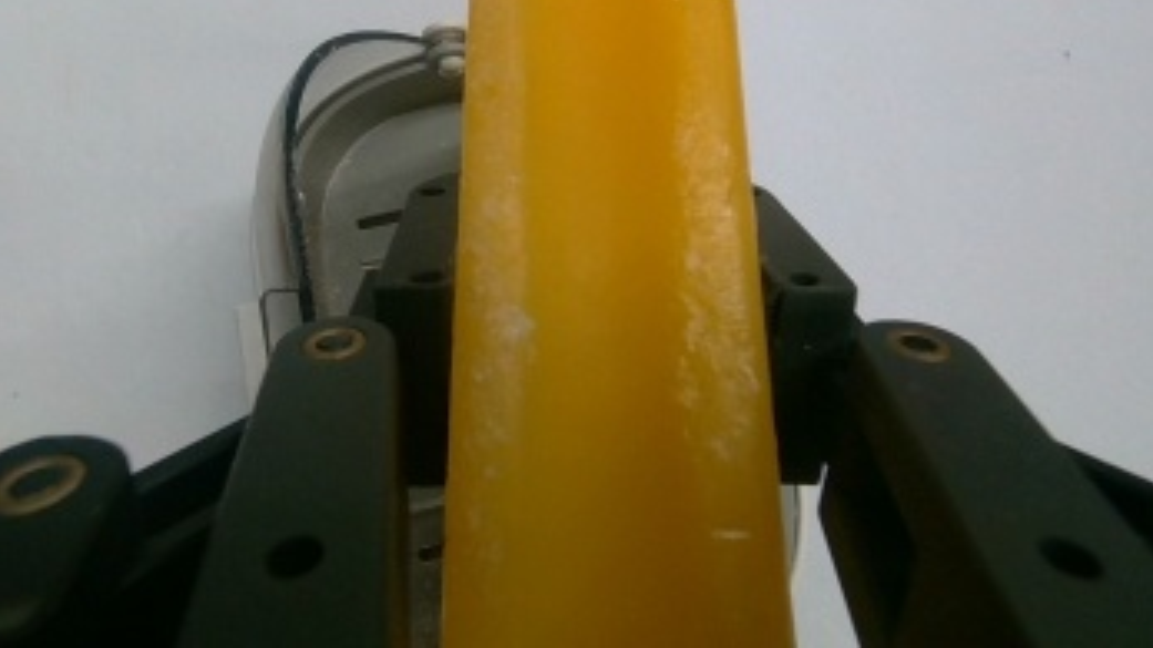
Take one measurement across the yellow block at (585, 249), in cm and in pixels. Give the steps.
Real span ≈ 3.0 cm
Edge pixels: (460, 249), (752, 249)
Apparent span = 752 - 460 = 292 px
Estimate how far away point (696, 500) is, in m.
0.067
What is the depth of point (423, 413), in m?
0.085
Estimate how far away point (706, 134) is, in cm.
7.7
